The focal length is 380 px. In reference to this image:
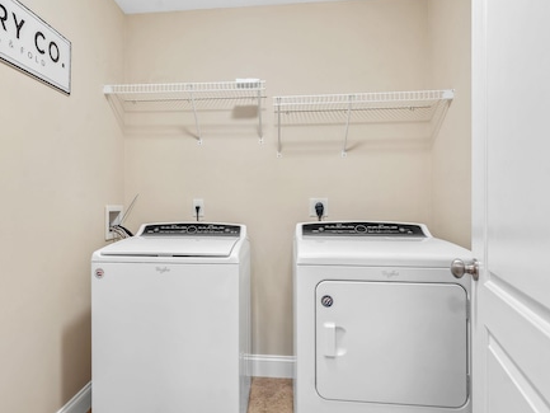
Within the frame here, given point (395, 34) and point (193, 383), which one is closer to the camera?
point (193, 383)

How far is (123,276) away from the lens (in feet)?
5.16

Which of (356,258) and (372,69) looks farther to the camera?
(372,69)

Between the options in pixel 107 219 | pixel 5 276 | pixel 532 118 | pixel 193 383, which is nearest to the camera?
pixel 532 118

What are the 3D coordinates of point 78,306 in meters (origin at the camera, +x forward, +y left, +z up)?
(1.83, 1.03, -0.52)

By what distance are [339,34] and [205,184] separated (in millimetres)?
1263

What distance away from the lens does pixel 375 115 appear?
2.43 meters

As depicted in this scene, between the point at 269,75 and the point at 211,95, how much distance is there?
1.30ft

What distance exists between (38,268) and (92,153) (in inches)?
28.8

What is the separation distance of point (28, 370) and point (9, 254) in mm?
507

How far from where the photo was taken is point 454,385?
59.8 inches

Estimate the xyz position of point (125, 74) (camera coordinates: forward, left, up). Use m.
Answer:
(2.44, 1.01, 0.88)

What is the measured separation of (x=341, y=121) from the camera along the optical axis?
2.43 metres

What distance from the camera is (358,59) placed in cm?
243

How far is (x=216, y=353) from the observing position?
1.57 metres

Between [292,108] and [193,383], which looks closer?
[193,383]

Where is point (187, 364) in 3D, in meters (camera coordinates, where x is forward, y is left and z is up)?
(1.57, 0.38, -0.68)

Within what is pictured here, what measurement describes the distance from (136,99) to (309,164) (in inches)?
47.9

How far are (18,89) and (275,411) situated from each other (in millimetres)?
1971

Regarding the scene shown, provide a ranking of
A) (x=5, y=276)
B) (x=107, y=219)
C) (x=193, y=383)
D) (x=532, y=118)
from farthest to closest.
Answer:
(x=107, y=219) > (x=193, y=383) > (x=5, y=276) > (x=532, y=118)

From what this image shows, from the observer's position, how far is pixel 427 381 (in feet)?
4.99

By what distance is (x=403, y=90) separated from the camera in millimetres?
2421

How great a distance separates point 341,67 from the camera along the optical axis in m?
2.43
